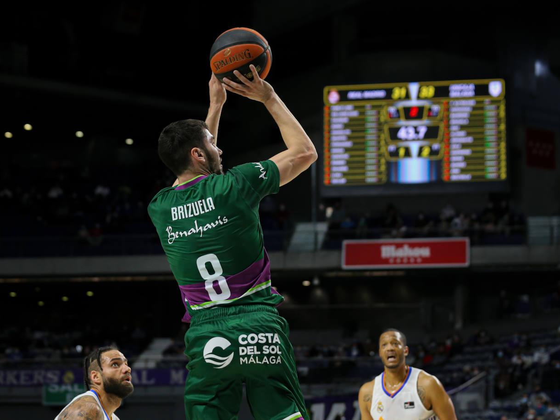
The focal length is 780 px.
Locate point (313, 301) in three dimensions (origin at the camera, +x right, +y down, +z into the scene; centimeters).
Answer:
(119, 322, 2744)

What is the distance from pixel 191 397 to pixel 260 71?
5.24 feet

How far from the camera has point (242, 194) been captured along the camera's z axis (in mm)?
3259

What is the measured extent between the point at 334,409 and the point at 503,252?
887cm

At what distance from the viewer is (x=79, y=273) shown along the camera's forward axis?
24582mm

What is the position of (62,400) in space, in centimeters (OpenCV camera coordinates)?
(-520, 457, 1876)

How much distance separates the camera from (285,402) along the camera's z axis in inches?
124

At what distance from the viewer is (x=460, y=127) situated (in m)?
20.1

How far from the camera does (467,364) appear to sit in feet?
63.8

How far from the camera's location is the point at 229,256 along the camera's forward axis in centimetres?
327

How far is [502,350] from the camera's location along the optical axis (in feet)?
64.2

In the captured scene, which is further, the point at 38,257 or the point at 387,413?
the point at 38,257

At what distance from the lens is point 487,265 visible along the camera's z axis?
2263cm

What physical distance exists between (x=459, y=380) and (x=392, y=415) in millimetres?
11591

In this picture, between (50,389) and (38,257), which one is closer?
(50,389)

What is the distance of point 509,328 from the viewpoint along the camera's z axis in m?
23.4

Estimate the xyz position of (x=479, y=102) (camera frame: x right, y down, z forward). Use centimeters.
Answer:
(520, -280, 2023)

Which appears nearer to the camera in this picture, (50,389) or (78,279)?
(50,389)

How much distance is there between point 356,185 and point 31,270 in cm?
1094

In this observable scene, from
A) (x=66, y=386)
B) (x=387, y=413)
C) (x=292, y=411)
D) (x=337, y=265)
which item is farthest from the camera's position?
(x=337, y=265)

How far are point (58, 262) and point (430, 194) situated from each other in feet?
38.6

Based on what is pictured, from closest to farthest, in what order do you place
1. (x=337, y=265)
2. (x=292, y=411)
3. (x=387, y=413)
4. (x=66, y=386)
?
(x=292, y=411)
(x=387, y=413)
(x=66, y=386)
(x=337, y=265)

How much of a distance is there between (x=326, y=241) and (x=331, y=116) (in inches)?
170
